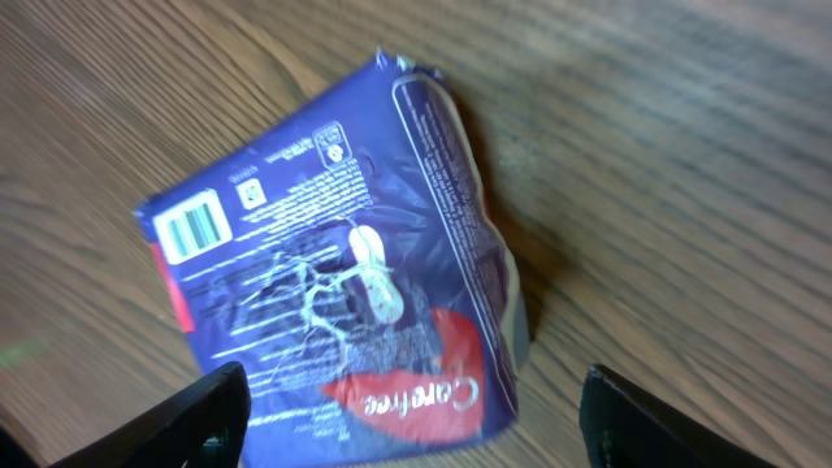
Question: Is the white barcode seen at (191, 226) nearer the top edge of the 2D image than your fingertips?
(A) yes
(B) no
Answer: A

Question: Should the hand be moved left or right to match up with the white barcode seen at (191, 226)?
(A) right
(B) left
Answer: B

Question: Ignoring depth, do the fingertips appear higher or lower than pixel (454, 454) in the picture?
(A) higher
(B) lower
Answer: A

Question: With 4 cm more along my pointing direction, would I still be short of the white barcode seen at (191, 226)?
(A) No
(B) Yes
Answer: B

